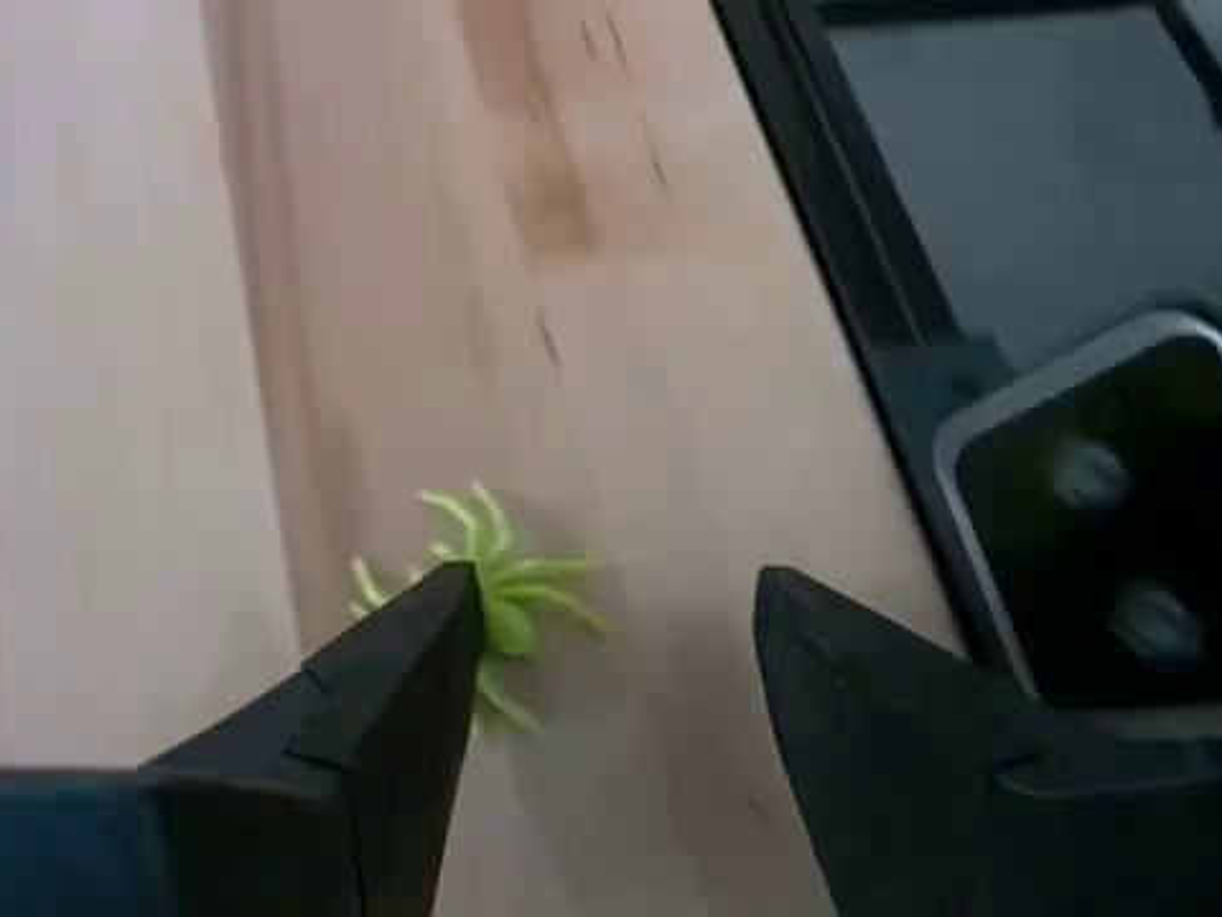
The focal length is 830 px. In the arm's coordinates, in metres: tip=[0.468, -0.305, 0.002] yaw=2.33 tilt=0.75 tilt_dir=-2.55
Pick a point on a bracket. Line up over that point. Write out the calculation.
Bracket: pixel (1118, 546)
Where the gripper would land: (616, 618)
Gap right in the image ≈ 0.056 m
Gap up in the image ≈ 0.004 m
Image right, in the arm's axes = (cos(yaw), sin(yaw)) = (cos(2.33), sin(2.33)) = (-0.688, 0.725)
Image up, in the arm's axes = (-sin(yaw), cos(yaw)) = (-0.725, -0.688)
Move = gap right × image right + gap up × image up = 0.056 × (-0.688, 0.725) + 0.004 × (-0.725, -0.688) = (-0.041, 0.038) m
New position = tip + move = (0.468, -0.305) + (-0.041, 0.038) = (0.427, -0.267) m
Length of the move = √((-0.041)² + 0.038²) = 0.056 m
Already lined up (within 0.02 m)? 0.056 ≥ 0.02, so no
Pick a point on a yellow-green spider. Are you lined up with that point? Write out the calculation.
Yellow-green spider: pixel (507, 599)
Where the gripper would land: (616, 618)
Gap right in the image ≈ -0.016 m
Gap up in the image ≈ 0.001 m
Image right, in the arm's axes = (cos(yaw), sin(yaw)) = (cos(2.33), sin(2.33)) = (-0.688, 0.725)
Image up, in the arm's axes = (-sin(yaw), cos(yaw)) = (-0.725, -0.688)
Move = gap right × image right + gap up × image up = -0.016 × (-0.688, 0.725) + 0.001 × (-0.725, -0.688) = (0.010, -0.012) m
New position = tip + move = (0.468, -0.305) + (0.010, -0.012) = (0.478, -0.317) m
Length of the move = √(0.010² + (-0.012)²) = 0.016 m
Lined up (within 0.02 m)? 0.016 < 0.02, so yes
